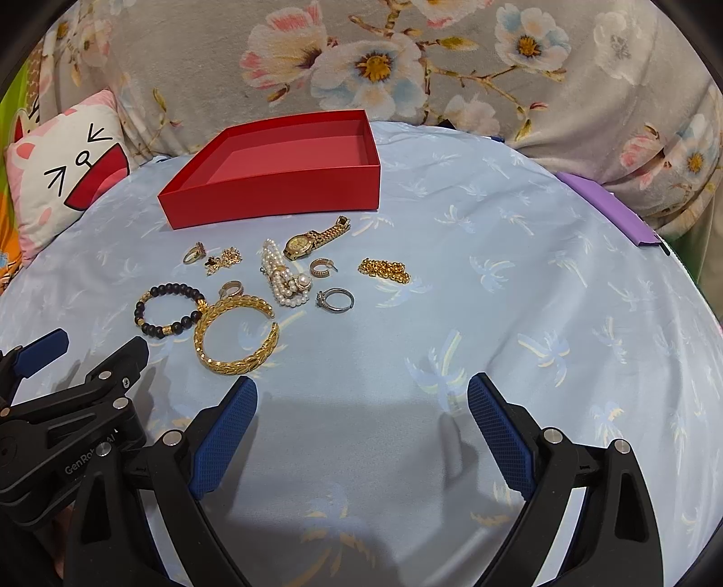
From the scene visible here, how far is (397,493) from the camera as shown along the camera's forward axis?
104mm

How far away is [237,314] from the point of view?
0.177 meters

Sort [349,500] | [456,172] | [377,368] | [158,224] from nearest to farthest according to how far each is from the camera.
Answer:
[349,500] → [377,368] → [158,224] → [456,172]

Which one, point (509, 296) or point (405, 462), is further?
point (509, 296)

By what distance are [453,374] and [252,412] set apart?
107 millimetres

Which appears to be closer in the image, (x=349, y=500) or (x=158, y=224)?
(x=349, y=500)

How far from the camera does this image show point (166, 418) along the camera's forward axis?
120mm

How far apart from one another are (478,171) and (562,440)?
15.93 inches

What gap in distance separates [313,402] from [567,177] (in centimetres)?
63.2

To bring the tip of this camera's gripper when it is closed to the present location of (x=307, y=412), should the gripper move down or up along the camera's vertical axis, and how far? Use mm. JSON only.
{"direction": "down", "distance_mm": 19}

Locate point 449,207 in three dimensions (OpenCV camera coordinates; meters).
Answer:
(0.097, -0.108, 0.291)

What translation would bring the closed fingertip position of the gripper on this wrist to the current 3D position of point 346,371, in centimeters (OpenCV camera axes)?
(-1.0, 0.1, 2.0)

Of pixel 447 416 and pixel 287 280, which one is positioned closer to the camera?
pixel 447 416

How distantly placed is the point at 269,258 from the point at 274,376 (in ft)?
0.324

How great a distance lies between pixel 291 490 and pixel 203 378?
0.083 m

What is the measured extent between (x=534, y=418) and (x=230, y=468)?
6.38 inches

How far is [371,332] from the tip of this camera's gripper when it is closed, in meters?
0.045

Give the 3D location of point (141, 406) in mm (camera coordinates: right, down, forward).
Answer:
(-135, 62, 122)

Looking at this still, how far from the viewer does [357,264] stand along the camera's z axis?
216 millimetres

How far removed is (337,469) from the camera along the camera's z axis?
0.112 m

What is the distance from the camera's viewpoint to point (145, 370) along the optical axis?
0.459 ft

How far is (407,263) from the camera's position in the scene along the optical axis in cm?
21.8

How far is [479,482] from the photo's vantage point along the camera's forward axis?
0.105m

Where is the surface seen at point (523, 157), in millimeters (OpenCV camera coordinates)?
(315, -289, 429)

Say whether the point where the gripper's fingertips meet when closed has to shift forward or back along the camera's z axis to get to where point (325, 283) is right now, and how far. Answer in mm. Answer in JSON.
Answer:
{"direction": "forward", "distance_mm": 71}

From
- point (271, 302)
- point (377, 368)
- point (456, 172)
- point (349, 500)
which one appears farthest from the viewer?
point (456, 172)

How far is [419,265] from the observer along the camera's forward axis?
0.712 ft
